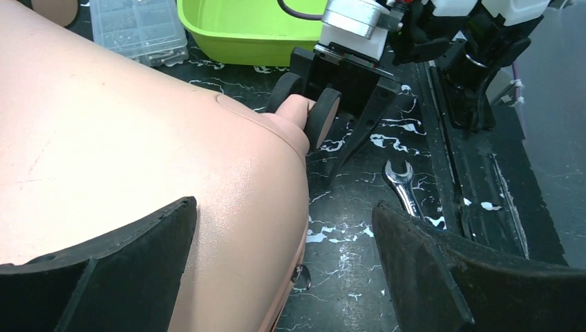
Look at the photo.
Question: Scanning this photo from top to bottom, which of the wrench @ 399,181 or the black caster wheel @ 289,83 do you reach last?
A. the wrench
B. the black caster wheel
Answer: A

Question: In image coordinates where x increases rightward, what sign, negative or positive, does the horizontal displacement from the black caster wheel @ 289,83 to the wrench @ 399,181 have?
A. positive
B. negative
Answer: A

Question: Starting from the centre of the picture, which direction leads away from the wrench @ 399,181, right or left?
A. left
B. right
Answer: A

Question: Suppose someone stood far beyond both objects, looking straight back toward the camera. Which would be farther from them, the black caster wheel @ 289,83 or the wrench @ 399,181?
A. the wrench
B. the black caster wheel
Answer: B

